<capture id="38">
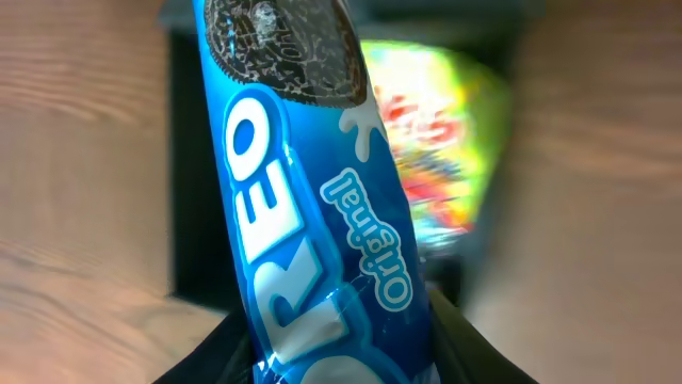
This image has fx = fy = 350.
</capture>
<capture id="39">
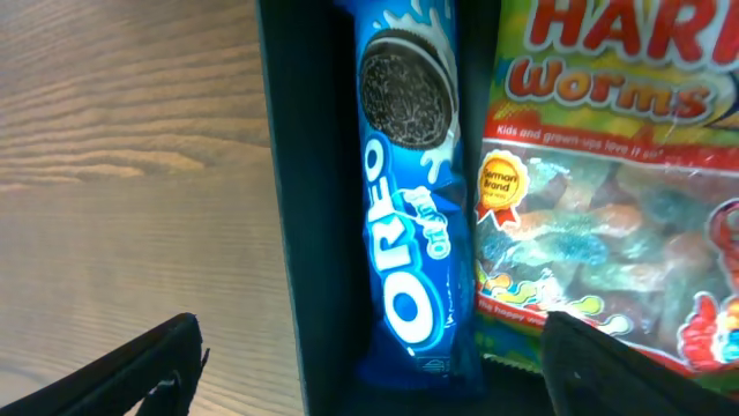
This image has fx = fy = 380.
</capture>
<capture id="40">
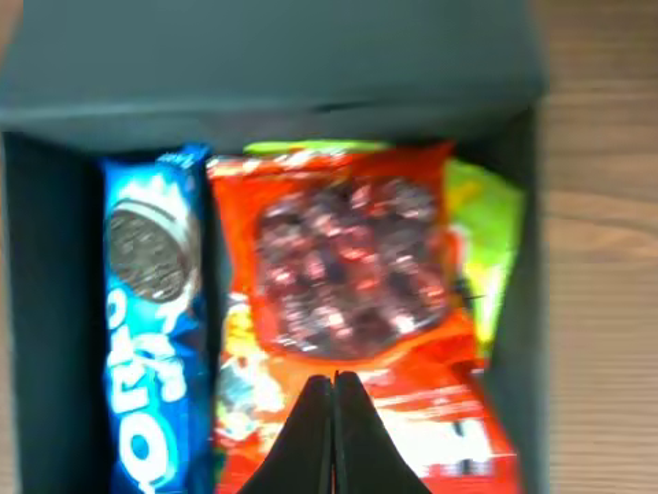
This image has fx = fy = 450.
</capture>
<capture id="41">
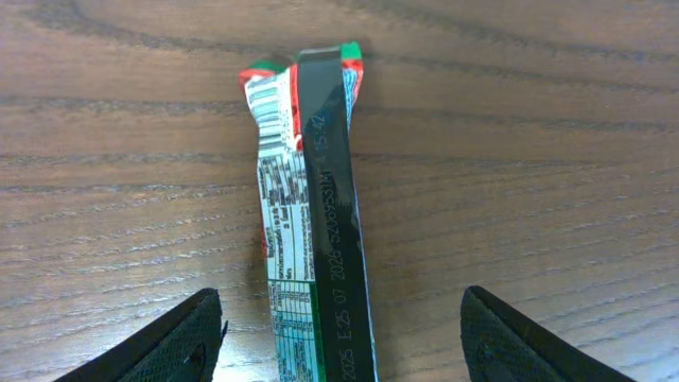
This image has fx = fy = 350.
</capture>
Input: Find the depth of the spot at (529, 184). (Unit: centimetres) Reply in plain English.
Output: Seen from the camera, the spot at (529, 184) lies at a depth of 12.2 centimeters.
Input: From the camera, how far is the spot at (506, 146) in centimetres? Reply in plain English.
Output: The estimated depth of the spot at (506, 146) from the camera is 12.2 centimeters.
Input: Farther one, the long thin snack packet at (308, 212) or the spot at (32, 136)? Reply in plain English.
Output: As for the long thin snack packet at (308, 212) and the spot at (32, 136), the farther away is the spot at (32, 136).
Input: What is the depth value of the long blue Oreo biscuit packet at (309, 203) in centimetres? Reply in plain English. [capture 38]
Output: The range from the camera to the long blue Oreo biscuit packet at (309, 203) is 6.9 centimeters.
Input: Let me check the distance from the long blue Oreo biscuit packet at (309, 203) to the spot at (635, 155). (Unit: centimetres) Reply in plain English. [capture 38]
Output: A straight line from the long blue Oreo biscuit packet at (309, 203) to the spot at (635, 155) would be 22.3 centimeters long.
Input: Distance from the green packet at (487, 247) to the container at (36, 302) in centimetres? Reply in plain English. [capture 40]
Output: The real-world distance between the container at (36, 302) and the green packet at (487, 247) is approximately 18.0 centimeters.
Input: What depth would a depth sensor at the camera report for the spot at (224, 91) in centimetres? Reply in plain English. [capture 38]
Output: The distance between the lens and the spot at (224, 91) is 7.9 centimeters.
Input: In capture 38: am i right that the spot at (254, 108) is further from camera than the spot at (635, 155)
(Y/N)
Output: N
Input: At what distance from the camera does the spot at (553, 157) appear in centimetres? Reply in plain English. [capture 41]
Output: The camera is separated from the spot at (553, 157) by 12.3 centimeters.
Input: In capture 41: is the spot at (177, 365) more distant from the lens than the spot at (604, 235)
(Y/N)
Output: N
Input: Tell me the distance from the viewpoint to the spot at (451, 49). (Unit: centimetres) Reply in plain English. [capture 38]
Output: The estimated depth of the spot at (451, 49) from the camera is 21.8 centimeters.
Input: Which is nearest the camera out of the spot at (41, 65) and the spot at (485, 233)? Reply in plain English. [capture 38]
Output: Between the spot at (41, 65) and the spot at (485, 233), the one more in the foreground is the spot at (485, 233).
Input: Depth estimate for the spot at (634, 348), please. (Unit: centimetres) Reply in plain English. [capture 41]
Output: Measured from the camera, the spot at (634, 348) is 12.1 centimeters away.
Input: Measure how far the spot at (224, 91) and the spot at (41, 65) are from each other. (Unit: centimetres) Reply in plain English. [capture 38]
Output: The straight-line distance between the spot at (224, 91) and the spot at (41, 65) is 43.2 centimeters.
